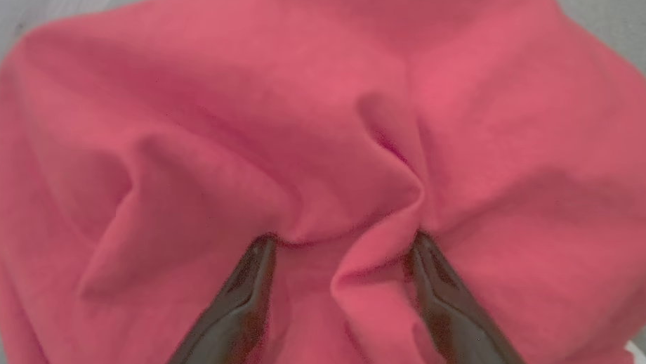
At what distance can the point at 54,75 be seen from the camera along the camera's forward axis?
86mm

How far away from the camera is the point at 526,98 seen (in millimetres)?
86

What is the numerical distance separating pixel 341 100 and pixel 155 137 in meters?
0.042

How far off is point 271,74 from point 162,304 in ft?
0.215

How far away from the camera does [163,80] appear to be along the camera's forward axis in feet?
0.271

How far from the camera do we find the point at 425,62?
0.094 meters

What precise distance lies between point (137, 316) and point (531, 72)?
12.2 cm

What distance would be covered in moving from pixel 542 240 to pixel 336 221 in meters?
0.053

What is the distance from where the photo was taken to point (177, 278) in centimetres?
9.1

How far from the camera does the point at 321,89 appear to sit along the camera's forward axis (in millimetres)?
79

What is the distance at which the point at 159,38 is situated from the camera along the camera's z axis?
8.2 cm

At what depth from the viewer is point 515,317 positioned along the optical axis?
7.9 centimetres

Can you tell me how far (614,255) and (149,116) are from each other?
0.383ft

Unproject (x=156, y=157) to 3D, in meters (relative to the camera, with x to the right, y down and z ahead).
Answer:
(-0.037, -0.005, 0.079)

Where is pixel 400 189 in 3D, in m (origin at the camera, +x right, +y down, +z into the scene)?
(0.019, 0.002, 0.084)

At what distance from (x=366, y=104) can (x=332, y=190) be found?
0.023 meters

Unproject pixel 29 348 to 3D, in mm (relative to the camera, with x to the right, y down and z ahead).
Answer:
(-87, 49, 98)

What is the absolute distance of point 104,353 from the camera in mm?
88
